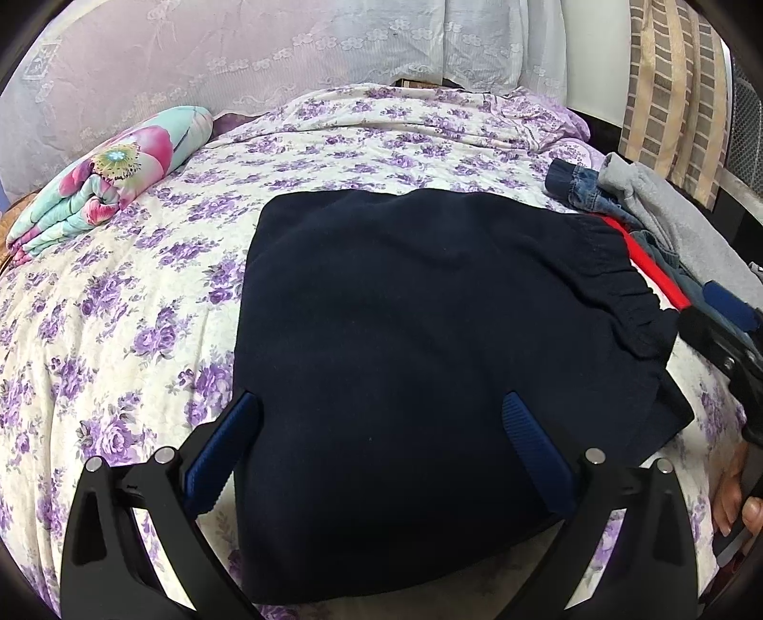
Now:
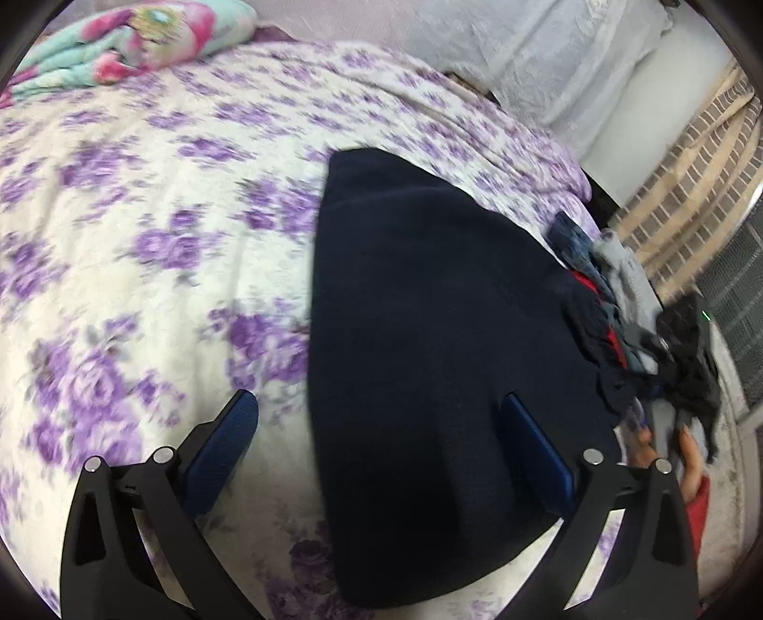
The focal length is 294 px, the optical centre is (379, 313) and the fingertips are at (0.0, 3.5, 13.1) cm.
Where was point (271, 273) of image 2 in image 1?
[226, 332]
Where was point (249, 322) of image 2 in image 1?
[207, 371]
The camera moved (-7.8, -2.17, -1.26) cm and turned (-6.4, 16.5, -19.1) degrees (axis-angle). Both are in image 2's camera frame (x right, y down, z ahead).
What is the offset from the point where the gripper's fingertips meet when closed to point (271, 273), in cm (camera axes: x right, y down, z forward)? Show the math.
Same point in image 1: (226, 332)
Lens distortion: too large to triangulate
Depth by eye ≈ 14.1 cm
Right of the camera ≈ -5.5 cm
Down from the camera ≈ -2.0 cm
From the fingertips = (right, down, depth) - fingertips = (-5.5, -2.0, 14.1) - (0.0, 3.5, 13.1) = (-5.5, -5.5, 1.0) cm
Between the fingers? no
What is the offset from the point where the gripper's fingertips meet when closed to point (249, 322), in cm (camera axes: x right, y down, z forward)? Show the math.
Same point in image 1: (207, 371)
Lens distortion: too large to triangulate
Depth by eye ≈ 12.2 cm
Right of the camera ≈ -5.8 cm
Down from the camera ≈ 0.4 cm
From the fingertips = (right, down, depth) - fingertips = (-5.8, 0.4, 12.2) - (0.0, 3.5, 13.1) = (-5.8, -3.1, -0.9) cm
Between the fingers? no
